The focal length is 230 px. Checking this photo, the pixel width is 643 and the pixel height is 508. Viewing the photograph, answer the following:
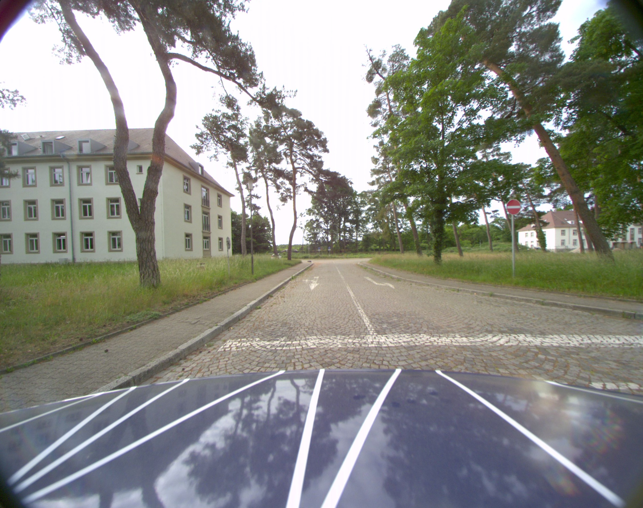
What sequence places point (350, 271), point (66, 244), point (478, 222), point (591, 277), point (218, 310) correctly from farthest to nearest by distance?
point (66, 244)
point (350, 271)
point (478, 222)
point (591, 277)
point (218, 310)

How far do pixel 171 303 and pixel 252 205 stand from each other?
1525 centimetres

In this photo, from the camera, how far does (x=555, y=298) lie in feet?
23.3

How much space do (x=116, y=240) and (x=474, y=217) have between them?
111 ft

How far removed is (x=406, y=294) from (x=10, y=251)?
131 feet

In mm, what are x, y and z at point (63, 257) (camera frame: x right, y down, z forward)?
(-27547, 107, 23974)

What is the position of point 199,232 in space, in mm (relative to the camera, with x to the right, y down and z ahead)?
(-16393, -3188, 30135)

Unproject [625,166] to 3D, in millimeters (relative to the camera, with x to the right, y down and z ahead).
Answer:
(18842, -5632, 14065)

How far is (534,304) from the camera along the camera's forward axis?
21.5ft

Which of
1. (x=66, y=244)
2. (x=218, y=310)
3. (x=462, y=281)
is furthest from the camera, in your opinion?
(x=66, y=244)

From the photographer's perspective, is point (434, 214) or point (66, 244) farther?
point (66, 244)

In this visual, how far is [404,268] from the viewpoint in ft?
55.9

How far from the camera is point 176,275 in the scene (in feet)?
26.4

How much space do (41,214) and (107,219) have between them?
7197 mm

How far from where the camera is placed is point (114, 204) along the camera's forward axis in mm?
23782

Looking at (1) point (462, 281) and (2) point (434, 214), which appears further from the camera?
(2) point (434, 214)

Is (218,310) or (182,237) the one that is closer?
(218,310)

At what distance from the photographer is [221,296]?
8202 millimetres

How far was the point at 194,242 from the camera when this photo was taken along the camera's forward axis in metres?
28.9

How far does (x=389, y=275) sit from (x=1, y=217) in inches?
1580

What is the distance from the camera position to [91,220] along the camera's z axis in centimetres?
2374

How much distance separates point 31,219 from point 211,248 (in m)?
17.5

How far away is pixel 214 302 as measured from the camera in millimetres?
7401
